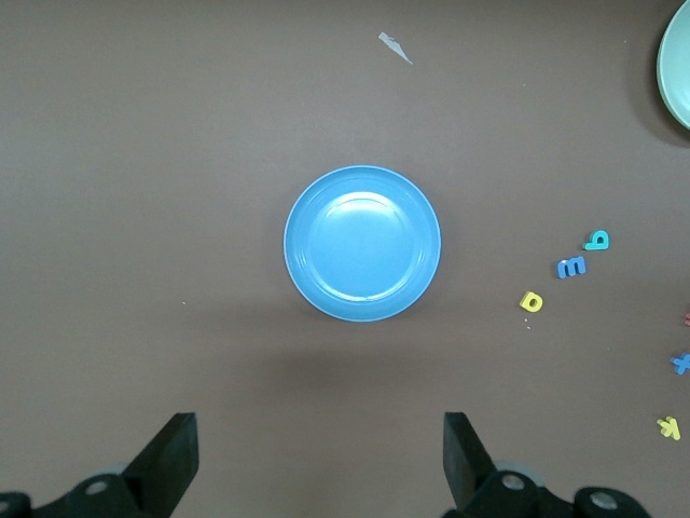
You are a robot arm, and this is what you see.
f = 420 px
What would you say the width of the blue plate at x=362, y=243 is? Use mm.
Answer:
197
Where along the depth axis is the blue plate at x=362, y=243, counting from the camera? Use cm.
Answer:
54.4
